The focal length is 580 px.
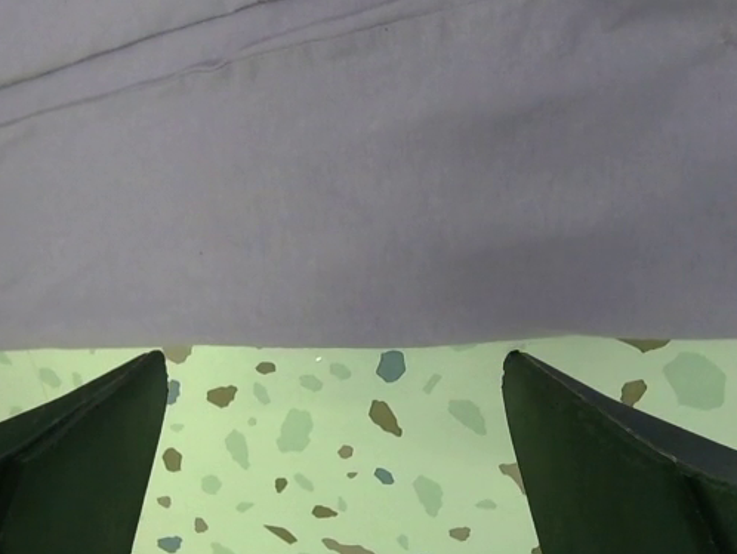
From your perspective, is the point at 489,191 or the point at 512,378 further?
the point at 489,191

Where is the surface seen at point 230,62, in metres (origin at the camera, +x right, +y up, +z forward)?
(-0.054, 0.084, 0.227)

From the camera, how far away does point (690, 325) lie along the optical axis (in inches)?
8.17

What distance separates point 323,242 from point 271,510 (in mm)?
147

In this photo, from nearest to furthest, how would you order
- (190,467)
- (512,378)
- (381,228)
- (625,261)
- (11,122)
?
(512,378) < (625,261) < (381,228) < (11,122) < (190,467)

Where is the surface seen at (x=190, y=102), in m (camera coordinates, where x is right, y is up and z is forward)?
(-0.073, 0.071, 0.237)

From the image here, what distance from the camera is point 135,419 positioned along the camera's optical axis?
0.12m

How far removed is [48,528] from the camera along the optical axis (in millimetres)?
84

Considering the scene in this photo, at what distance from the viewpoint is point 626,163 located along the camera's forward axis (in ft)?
0.65

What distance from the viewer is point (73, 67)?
9.76 inches

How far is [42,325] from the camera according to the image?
0.984 feet

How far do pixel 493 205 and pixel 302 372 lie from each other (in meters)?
0.11

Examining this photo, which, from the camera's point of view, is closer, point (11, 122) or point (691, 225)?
point (691, 225)

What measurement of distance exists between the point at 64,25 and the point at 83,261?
0.348 feet

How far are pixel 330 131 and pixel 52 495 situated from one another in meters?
0.17

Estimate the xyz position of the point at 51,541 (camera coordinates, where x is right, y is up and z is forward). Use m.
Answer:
(-0.049, -0.041, 0.085)

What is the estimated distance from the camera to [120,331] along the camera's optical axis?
285mm

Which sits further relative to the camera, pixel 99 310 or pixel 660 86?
pixel 99 310

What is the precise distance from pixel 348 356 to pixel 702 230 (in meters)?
0.14

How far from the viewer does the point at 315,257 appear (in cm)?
24.2

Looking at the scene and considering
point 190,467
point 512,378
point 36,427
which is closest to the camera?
point 36,427

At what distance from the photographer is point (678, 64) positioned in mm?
186

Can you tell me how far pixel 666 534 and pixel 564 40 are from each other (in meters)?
0.16
